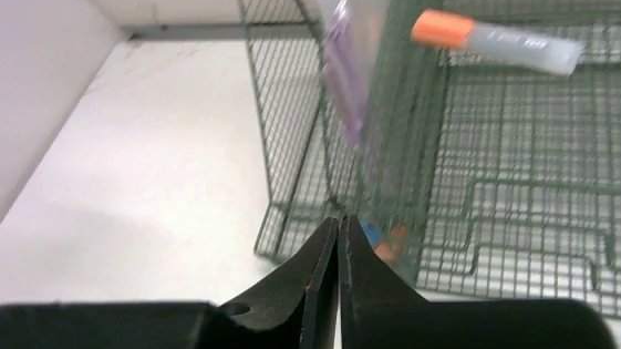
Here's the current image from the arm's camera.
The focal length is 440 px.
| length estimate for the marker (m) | 0.114 |
